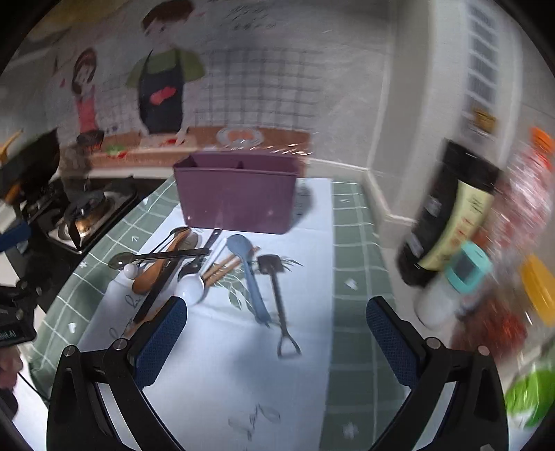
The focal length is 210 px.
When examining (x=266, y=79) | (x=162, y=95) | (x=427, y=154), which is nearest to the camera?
(x=427, y=154)

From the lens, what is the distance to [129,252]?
0.284 metres

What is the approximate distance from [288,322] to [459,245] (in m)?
0.246

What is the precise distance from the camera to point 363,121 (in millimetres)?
393

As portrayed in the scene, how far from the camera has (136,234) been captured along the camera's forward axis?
1.025 feet

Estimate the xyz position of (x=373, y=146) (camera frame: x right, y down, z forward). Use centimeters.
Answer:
(22.3, -20.4, 42.3)

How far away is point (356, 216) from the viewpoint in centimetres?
36.5

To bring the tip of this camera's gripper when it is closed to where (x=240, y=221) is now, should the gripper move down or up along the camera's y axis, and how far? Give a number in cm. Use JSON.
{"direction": "up", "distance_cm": 5.9}

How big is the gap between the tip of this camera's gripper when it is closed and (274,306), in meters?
0.122

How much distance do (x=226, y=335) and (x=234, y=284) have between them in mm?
71

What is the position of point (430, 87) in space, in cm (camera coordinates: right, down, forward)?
(20.4, -19.7, 17.5)

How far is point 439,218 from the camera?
0.676 feet

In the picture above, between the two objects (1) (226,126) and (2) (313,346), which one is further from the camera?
(1) (226,126)

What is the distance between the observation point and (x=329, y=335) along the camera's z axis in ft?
0.701

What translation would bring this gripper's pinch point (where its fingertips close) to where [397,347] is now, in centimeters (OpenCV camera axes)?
(4.9, 0.9, -6.0)

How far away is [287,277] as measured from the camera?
0.915 ft

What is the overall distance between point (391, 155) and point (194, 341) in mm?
416

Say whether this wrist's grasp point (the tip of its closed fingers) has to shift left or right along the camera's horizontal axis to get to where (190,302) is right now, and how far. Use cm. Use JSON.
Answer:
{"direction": "left", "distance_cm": 10.4}

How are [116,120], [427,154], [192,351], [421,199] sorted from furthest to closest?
[116,120] → [421,199] → [427,154] → [192,351]

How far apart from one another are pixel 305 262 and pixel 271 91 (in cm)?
36.5

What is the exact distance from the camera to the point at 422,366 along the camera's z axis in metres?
0.052

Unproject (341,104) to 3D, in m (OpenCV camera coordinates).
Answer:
(0.139, -0.281, 0.380)

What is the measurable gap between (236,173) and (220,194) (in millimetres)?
43

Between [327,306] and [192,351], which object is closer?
[192,351]

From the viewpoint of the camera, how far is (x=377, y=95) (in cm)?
34.6

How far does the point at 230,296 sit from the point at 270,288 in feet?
0.169

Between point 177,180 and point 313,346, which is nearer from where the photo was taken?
point 313,346
